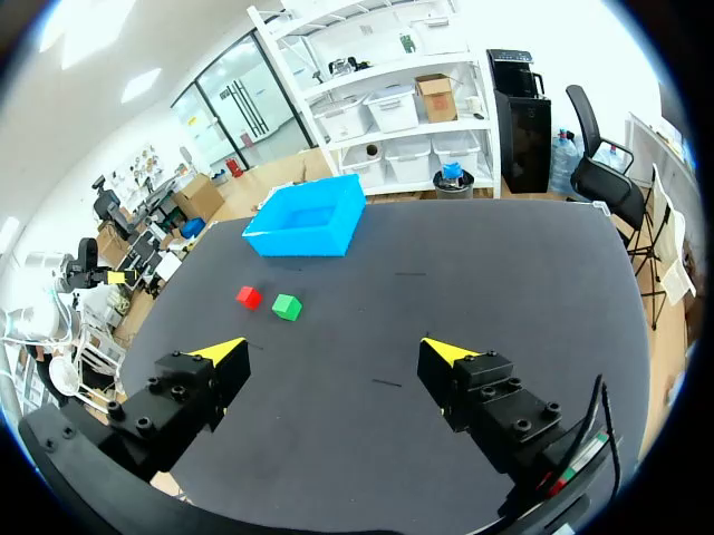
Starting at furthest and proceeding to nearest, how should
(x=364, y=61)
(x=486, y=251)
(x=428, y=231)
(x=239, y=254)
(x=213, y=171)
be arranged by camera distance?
(x=213, y=171)
(x=364, y=61)
(x=239, y=254)
(x=428, y=231)
(x=486, y=251)

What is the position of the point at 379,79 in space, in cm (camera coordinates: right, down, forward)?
(26.2, -131.9, 133.4)

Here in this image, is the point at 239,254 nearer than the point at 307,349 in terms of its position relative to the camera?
No

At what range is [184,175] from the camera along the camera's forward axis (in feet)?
9.70

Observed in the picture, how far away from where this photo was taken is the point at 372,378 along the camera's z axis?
255 millimetres

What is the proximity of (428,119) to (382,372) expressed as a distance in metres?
1.35

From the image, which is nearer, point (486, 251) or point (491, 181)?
point (486, 251)

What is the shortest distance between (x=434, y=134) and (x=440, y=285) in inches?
57.51

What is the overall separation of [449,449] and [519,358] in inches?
4.95

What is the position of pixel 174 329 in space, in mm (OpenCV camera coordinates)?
(-424, 173, 463)

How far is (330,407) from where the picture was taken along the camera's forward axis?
245mm

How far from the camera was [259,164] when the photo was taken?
3.91 metres

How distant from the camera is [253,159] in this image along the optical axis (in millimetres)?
3864

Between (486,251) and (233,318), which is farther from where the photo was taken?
(233,318)

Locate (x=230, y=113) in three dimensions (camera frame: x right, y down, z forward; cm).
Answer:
(-199.3, -259.6, 320.5)

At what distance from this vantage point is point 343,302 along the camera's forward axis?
348mm

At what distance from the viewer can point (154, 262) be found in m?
2.26

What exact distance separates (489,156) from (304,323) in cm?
160.5

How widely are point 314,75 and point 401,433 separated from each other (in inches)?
69.93

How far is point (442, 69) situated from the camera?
3.645ft

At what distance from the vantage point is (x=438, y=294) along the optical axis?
0.29 m

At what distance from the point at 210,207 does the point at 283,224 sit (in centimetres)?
308.8

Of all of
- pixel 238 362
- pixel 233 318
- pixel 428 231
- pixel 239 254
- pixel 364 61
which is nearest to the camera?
pixel 238 362
